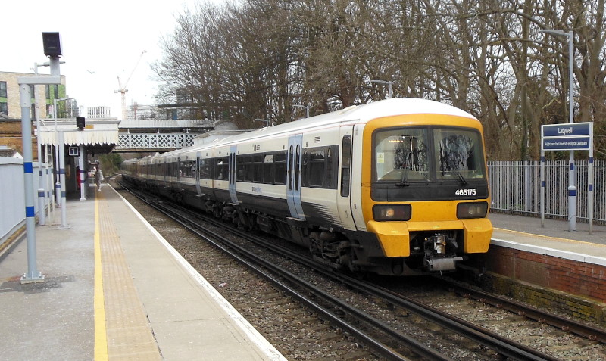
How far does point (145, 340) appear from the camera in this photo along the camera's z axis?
5949 mm

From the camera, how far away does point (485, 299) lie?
8344 millimetres

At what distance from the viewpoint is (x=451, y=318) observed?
24.0ft

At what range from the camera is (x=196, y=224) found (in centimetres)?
1928

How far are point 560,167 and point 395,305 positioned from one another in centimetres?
1002

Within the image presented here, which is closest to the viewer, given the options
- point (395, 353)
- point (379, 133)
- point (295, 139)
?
point (395, 353)

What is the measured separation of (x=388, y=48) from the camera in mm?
21406

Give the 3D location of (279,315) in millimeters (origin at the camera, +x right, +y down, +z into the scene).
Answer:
(-336, 1896, 8188)

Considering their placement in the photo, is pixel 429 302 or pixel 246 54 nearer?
pixel 429 302

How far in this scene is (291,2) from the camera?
2800cm

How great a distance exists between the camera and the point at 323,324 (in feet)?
25.0

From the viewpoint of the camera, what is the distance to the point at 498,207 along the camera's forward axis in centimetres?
1852

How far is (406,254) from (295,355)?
255 cm

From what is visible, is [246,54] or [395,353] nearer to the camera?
[395,353]

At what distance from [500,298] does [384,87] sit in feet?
59.3

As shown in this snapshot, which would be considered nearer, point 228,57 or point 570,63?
point 570,63

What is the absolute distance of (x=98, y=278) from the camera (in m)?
9.21

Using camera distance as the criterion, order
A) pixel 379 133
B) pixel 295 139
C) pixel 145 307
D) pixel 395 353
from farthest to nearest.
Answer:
pixel 295 139, pixel 379 133, pixel 145 307, pixel 395 353

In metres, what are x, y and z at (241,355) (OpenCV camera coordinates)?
(-0.58, 1.64, 5.45)

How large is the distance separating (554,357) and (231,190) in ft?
38.1

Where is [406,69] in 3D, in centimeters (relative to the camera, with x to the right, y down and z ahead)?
(378, -408, 2131)

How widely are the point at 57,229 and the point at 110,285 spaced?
901cm

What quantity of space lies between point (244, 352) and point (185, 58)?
40.8 metres
